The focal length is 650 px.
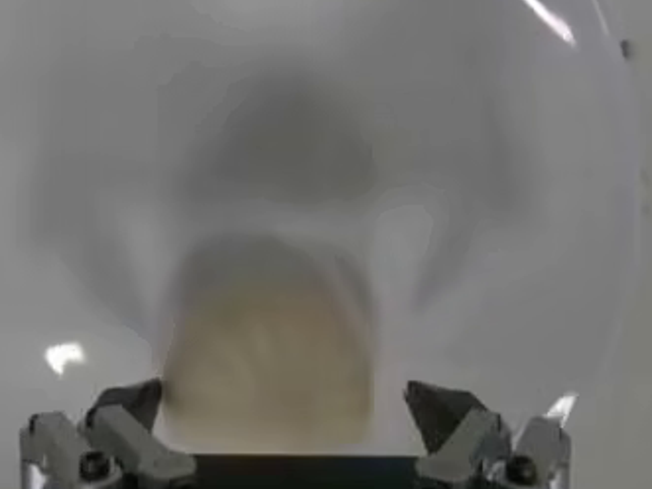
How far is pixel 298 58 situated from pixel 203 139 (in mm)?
48

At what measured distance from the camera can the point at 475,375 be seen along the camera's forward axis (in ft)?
0.881

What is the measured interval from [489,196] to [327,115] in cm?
7.1

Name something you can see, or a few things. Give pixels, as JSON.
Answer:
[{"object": "baozi", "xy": [268, 351]}]

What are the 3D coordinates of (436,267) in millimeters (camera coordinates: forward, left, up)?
(264, -43, -9)

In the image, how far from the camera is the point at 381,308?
261 mm

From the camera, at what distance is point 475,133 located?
0.259 m

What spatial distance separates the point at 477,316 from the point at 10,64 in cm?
20.3

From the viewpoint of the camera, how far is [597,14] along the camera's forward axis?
0.273 metres

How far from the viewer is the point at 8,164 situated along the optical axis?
0.740 feet

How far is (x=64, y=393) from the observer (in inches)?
9.50

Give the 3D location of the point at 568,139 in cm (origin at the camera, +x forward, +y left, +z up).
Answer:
(26.4, -9.4, 4.1)

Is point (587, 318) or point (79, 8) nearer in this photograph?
point (79, 8)

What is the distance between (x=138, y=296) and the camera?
0.786ft

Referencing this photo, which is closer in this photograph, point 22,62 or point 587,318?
point 22,62

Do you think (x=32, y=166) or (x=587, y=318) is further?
(x=587, y=318)

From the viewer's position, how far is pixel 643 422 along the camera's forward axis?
0.291 metres

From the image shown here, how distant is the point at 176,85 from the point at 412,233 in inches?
4.27
